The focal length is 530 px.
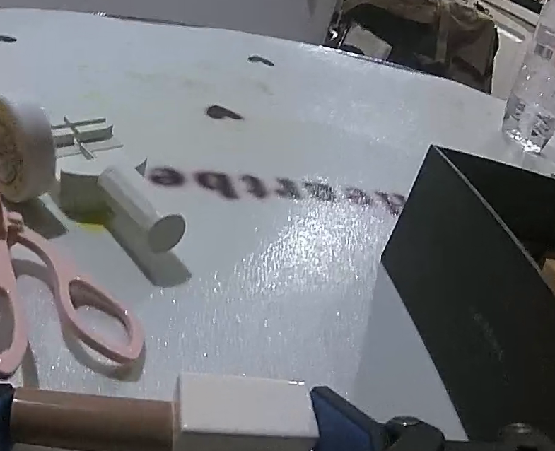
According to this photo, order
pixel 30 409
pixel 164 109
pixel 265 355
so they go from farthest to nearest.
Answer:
pixel 164 109 → pixel 265 355 → pixel 30 409

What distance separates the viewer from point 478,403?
0.193m

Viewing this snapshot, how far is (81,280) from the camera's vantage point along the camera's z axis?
18.8 cm

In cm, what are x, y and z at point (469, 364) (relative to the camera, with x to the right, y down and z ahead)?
(8.1, 5.4, 20.2)

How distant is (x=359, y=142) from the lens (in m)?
0.414

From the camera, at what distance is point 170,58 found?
1.518 feet

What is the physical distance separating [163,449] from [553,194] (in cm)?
26.2

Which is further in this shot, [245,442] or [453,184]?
[453,184]

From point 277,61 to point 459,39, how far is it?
89.1 cm

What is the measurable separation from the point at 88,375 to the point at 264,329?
74mm

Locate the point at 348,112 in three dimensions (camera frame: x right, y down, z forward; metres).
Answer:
(0.067, -0.102, 0.469)

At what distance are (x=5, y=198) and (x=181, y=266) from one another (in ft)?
0.295

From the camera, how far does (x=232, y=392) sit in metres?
0.136

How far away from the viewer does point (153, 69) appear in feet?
1.398

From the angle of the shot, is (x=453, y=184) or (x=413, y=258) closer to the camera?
(x=453, y=184)

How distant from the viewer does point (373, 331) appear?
9.07 inches

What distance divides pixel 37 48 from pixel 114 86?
4.15 inches

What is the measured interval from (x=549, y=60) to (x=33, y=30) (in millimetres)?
555

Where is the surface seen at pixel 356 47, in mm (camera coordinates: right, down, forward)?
(204, -428, 1222)

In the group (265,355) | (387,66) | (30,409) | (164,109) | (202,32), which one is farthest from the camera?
(387,66)

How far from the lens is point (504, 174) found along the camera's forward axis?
0.267m

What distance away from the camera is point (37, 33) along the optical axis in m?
0.446

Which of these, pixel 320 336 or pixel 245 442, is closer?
pixel 245 442
